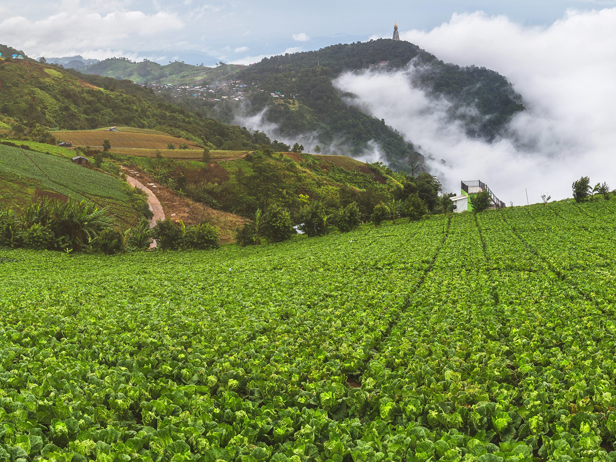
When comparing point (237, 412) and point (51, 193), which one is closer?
point (237, 412)

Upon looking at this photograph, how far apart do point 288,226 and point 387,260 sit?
74.0 ft

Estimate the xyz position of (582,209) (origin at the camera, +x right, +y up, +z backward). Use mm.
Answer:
(27659, 2157, -44973)

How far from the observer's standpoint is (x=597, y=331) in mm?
9984

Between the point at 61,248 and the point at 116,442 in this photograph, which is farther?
the point at 61,248

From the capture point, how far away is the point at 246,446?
6.48m

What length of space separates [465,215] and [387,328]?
43.1 m

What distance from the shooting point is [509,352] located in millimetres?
9644

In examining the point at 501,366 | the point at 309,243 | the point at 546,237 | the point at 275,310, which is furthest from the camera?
the point at 309,243

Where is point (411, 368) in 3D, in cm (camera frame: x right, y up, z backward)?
(194, -255, -877)

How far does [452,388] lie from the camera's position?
25.4ft

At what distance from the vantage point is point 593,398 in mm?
6915

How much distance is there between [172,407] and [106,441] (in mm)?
1086

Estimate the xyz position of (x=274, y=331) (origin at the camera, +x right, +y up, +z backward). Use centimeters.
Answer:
(-73, -243, -1195)

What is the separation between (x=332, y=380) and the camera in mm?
8570

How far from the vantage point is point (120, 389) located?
8374 mm

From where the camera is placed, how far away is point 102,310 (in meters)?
14.8

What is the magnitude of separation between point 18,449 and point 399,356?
6.15 meters

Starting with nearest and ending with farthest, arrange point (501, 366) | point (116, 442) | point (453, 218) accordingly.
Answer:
point (116, 442) < point (501, 366) < point (453, 218)

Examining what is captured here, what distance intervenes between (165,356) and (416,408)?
534 cm

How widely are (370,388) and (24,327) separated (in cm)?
881

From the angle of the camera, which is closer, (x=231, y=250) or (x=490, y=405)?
(x=490, y=405)

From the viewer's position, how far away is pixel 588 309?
12.0 m
